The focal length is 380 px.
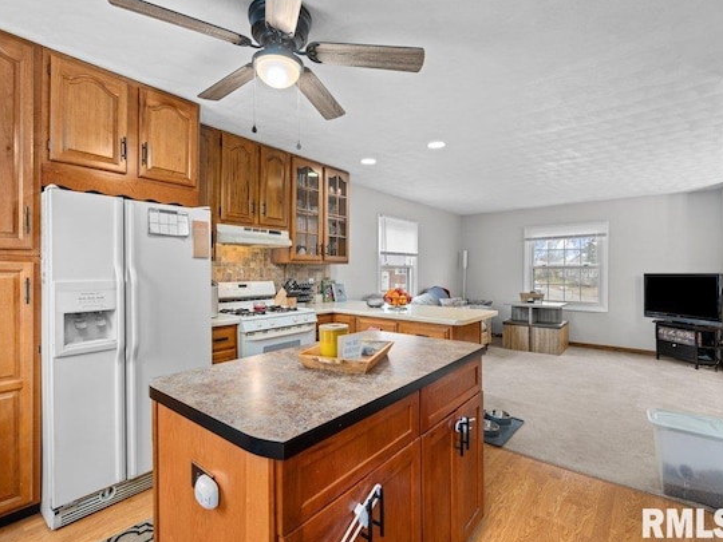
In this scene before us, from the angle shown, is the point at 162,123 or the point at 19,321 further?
the point at 162,123

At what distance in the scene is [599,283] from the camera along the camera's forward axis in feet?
20.5

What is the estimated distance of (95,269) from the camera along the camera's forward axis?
1.90 meters

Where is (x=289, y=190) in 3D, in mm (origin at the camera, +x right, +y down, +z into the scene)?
(-703, -780, 3627)

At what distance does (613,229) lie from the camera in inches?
239

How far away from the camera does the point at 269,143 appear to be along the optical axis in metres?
3.35

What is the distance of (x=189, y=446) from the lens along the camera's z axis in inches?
40.8

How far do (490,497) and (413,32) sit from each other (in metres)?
2.49

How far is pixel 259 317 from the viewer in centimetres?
289

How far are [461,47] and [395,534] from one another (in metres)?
2.12

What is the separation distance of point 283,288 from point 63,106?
2309 mm

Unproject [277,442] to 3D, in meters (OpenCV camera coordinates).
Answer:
(-0.18, 0.36, 0.80)

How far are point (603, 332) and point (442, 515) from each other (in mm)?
5854

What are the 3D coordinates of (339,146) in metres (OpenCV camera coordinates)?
(-0.21, -1.15, 3.47)

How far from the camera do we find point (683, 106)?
8.83 feet

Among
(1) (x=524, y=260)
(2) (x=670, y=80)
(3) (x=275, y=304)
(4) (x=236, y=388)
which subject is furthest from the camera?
(1) (x=524, y=260)

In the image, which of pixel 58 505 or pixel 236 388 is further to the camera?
pixel 58 505

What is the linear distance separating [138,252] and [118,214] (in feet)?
0.74

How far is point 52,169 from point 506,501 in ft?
9.95

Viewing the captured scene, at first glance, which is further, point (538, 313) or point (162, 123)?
point (538, 313)

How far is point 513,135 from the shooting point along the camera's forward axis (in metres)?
3.21

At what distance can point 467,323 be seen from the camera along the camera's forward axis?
121 inches

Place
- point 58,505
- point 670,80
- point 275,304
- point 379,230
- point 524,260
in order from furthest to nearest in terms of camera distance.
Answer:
point 524,260, point 379,230, point 275,304, point 670,80, point 58,505
